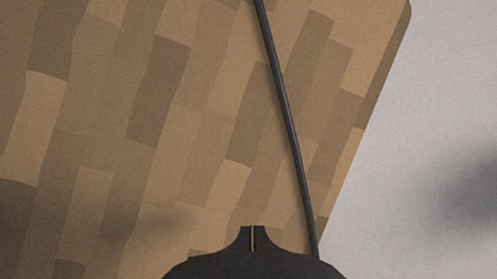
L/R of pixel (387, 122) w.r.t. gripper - right
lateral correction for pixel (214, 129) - left: 21 mm
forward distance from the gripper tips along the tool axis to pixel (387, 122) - 53 mm
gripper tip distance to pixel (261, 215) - 39 mm
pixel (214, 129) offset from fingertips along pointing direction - 33 mm
